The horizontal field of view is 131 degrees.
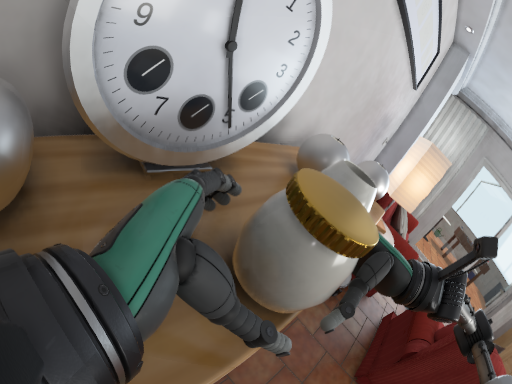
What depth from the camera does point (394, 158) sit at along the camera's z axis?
5.811 feet

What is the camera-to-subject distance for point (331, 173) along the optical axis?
0.31 metres

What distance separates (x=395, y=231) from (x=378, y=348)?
0.92m

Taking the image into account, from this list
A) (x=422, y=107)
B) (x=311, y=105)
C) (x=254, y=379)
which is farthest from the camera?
(x=422, y=107)

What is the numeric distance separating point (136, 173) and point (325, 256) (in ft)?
0.78

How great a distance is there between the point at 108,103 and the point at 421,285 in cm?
39.1

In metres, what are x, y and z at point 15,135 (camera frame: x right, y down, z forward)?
(-0.182, -0.043, 0.095)

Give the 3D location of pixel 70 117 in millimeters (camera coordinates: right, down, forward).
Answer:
(-272, -109, 236)

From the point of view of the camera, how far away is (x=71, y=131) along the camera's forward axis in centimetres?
25.1

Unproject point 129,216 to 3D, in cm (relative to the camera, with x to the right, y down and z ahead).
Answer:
(-5.9, 1.1, 9.3)

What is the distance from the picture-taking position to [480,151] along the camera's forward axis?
225.3 cm

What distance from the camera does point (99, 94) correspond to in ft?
0.52

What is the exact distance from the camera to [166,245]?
0.276 ft

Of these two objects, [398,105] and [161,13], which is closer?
[161,13]

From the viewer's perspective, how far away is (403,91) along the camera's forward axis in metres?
1.10

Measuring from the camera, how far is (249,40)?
22.8 centimetres

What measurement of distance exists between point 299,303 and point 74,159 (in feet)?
0.96

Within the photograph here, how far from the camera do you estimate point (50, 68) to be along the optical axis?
0.552 feet

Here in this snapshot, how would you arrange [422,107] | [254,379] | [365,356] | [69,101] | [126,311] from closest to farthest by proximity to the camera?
1. [126,311]
2. [69,101]
3. [254,379]
4. [365,356]
5. [422,107]

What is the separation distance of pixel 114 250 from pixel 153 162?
0.691 feet

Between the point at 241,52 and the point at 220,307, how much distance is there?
0.865 feet

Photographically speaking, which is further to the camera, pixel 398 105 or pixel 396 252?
pixel 398 105

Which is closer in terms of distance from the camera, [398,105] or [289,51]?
[289,51]
